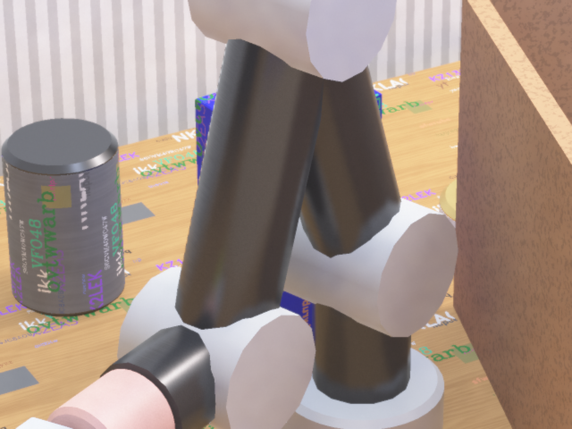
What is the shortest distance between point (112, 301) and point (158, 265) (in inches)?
2.37

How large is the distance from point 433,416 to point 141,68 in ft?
1.586

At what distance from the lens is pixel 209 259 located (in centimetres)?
123.4

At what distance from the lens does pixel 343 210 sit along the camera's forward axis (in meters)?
1.264

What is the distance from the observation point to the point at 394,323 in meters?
1.298

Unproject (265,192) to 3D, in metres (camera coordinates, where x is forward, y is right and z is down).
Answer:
(1.214, -0.010, -0.011)

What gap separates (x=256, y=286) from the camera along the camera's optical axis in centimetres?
123.7

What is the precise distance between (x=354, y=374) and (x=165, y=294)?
12.9 cm

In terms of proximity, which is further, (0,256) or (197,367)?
(0,256)

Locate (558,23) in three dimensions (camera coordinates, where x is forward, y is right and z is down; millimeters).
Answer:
(1405, 164, -115)

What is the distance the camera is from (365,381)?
4.375ft

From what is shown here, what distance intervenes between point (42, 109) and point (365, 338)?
18.37 inches

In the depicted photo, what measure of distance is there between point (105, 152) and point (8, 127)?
25.3cm

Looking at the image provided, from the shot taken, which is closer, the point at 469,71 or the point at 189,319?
the point at 189,319

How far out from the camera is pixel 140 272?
5.070 feet

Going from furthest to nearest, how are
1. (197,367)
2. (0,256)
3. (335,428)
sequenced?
(0,256) → (335,428) → (197,367)

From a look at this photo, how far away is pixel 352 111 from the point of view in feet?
4.017

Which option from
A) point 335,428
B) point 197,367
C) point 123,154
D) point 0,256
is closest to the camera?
point 197,367

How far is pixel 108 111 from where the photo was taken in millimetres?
1731

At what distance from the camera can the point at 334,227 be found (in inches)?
50.16

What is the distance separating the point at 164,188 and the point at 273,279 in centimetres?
41.7

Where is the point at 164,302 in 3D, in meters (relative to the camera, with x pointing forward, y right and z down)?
(1.269, -0.067, 0.048)
